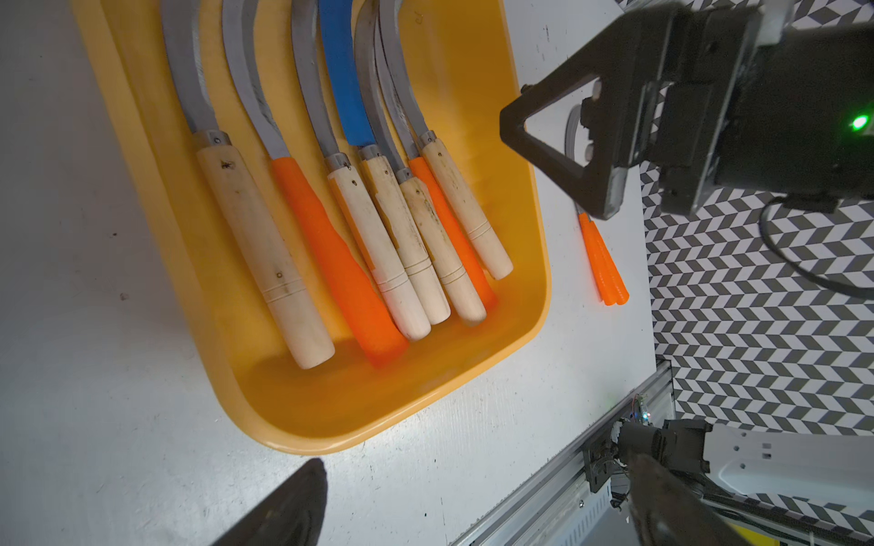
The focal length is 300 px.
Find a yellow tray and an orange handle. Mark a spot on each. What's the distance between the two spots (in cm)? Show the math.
Yellow tray: at (447, 46), depth ≈ 27.8 cm
Orange handle: at (383, 344), depth ≈ 22.4 cm
Difference in the image plane ≈ 24.9 cm
Depth difference = 27.8 - 22.4 = 5.4 cm
Distance = sqrt(difference in the image plane^2 + depth difference^2) = sqrt(24.9^2 + 5.4^2) = 25.5 cm
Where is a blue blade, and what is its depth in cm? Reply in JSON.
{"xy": [338, 53], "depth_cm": 22.1}
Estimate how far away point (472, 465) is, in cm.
30.9
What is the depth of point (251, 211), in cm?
17.8
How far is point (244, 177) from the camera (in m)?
0.179
